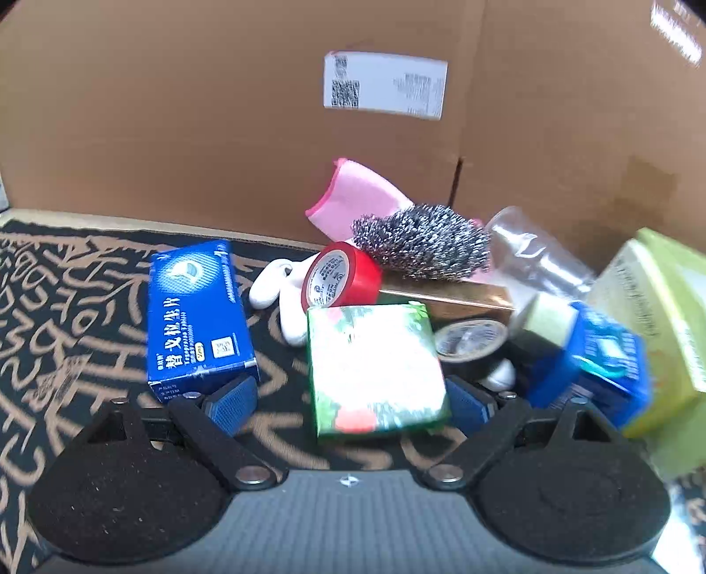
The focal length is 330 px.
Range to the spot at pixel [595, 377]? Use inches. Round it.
about 4 in
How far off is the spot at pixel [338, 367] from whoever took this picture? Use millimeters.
about 139 mm
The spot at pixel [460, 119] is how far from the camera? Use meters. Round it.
about 0.19 m
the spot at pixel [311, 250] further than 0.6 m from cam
nope
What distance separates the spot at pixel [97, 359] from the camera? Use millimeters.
about 148 mm
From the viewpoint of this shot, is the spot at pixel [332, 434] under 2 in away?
nope
